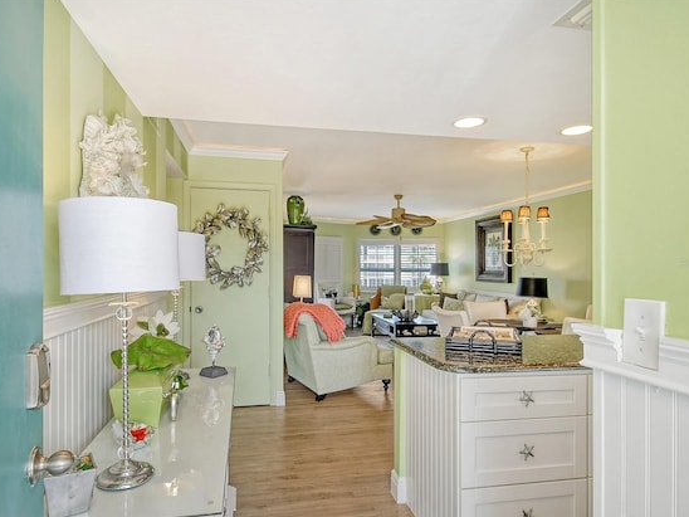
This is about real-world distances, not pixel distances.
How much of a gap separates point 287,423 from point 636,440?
3101 millimetres

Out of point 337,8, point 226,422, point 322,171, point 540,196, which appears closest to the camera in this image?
point 337,8

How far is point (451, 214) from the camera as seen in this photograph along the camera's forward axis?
30.0ft

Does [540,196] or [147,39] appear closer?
[147,39]

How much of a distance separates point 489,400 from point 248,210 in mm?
2804

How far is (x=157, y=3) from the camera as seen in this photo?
4.17 ft

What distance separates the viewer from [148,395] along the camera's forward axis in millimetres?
1479

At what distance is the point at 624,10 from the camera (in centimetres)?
88

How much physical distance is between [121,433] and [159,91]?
1.43 meters

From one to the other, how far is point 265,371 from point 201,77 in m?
2.91

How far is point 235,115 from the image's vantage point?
7.23ft

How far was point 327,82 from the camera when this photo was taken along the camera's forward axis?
1.85 metres

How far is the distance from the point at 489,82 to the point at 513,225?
223 inches

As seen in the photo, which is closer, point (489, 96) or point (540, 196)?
point (489, 96)

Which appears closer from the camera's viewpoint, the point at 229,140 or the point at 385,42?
the point at 385,42

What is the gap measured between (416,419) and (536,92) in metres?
1.68

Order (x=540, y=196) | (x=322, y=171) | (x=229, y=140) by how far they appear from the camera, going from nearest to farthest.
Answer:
(x=229, y=140)
(x=322, y=171)
(x=540, y=196)

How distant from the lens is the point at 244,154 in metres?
3.97

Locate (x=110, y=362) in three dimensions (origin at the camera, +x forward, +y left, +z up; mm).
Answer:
(1820, 1017, -452)

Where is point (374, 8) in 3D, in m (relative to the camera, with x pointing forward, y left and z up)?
(1.33, -0.09, 0.76)

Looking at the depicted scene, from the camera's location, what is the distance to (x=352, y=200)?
7.20 meters

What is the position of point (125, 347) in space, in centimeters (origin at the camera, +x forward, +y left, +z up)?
(120, 62, -25)

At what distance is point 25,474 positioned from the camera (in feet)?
2.50
